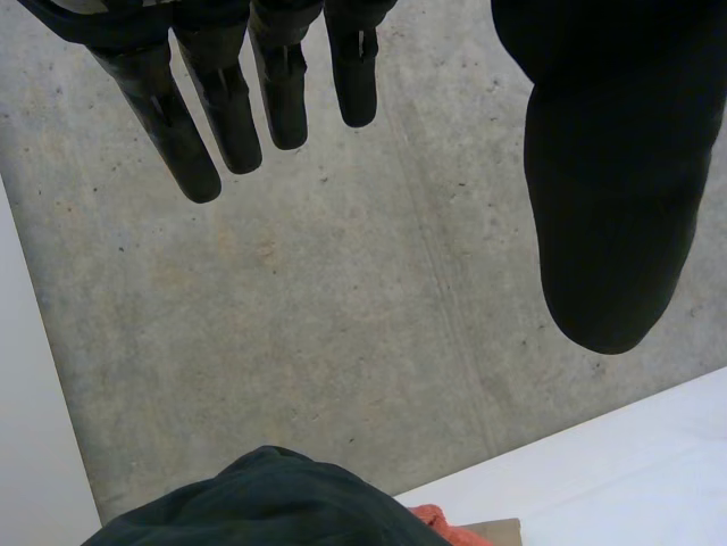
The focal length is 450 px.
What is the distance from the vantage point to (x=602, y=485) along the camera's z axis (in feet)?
1.728

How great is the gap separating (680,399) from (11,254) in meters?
0.998

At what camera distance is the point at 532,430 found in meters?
0.710

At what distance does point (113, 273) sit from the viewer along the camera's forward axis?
634 millimetres

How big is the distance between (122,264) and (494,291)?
0.563 m

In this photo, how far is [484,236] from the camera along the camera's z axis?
0.718 metres

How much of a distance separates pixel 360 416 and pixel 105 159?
53.1 cm

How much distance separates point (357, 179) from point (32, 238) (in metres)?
0.471

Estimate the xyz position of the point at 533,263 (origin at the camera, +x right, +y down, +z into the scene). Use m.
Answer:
(0.276, -0.022, 0.728)

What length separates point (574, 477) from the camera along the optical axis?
22.28 inches

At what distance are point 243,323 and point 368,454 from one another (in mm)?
271

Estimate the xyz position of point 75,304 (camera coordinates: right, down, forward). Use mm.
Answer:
(-408, 39, 624)

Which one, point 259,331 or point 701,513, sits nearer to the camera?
point 701,513

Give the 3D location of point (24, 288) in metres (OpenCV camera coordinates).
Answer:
(-0.458, 0.015, 0.595)

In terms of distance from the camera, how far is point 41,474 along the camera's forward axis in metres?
0.527

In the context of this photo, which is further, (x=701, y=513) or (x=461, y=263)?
(x=461, y=263)

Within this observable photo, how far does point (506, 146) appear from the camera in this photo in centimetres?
73.2

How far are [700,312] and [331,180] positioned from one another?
0.673m

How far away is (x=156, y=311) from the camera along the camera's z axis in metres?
0.639

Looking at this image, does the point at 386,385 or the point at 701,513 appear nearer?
the point at 701,513

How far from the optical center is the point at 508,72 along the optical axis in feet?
2.432
